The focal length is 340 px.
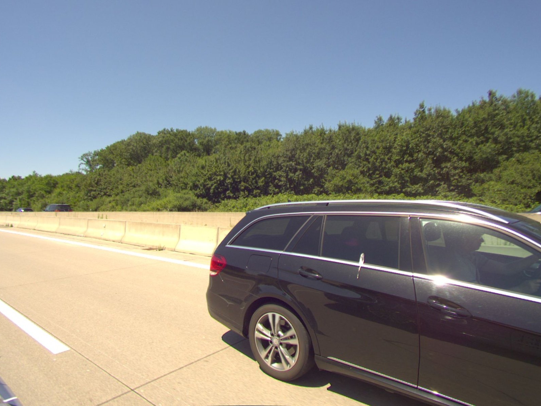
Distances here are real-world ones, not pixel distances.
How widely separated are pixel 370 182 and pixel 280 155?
16.8 m

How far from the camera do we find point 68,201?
7669 cm

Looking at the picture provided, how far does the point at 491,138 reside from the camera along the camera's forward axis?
1671 inches

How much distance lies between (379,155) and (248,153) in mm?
28404

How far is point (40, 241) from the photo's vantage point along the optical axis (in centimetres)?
1392

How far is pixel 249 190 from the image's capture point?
2292 inches

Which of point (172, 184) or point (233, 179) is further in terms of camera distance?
point (172, 184)

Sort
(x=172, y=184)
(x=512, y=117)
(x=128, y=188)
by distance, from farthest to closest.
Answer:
(x=128, y=188), (x=172, y=184), (x=512, y=117)

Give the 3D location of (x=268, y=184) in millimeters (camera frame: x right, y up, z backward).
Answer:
(-317, 3161, -60915)

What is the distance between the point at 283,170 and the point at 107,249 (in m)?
51.8

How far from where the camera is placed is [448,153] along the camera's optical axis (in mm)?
46252

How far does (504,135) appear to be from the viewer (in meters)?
41.5

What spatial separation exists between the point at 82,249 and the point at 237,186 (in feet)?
150

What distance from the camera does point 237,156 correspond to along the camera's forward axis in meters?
62.3

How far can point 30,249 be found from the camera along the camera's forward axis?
11.0 m

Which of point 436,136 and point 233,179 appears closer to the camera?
point 436,136

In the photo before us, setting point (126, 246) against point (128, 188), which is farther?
point (128, 188)

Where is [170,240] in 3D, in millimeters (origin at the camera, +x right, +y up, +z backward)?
(-3271, -1193, -10898)

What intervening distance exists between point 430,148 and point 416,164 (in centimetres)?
301

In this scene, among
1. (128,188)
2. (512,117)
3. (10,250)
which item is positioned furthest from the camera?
(128,188)

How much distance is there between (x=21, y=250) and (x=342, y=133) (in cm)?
5079

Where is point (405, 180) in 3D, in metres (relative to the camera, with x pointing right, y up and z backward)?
(18.60, 3.01, -47.72)

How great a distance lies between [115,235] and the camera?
43.2ft
